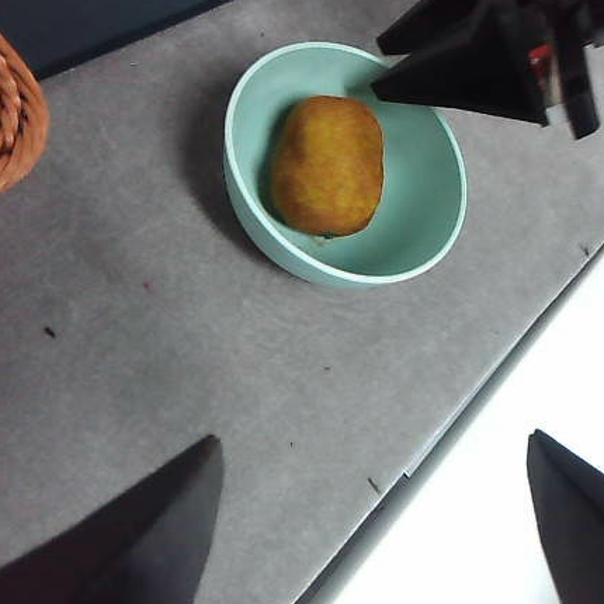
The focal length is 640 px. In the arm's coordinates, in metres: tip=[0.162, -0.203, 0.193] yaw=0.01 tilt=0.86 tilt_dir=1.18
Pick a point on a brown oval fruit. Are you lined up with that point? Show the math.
Brown oval fruit: at (326, 163)
Where the gripper would land if lowered vertically: (210, 522)
Error right in the picture ≈ 0.029 m
Error up in the picture ≈ 0.155 m
Picture right, in the arm's axes = (cos(yaw), sin(yaw)) = (cos(0.01), sin(0.01)) = (1.000, 0.010)
Picture up, in the arm's axes = (-sin(yaw), cos(yaw)) = (-0.010, 1.000)
Move = error right · picture right + error up · picture up = 0.029 · (1.000, 0.010) + 0.155 · (-0.010, 1.000) = (0.027, 0.155) m
New position = tip + move = (0.162, -0.203) + (0.027, 0.155) = (0.189, -0.048) m
Length of the move = √(0.027² + 0.155²) = 0.157 m
Lined up (within 0.02 m)? 0.157 ≥ 0.02, so no
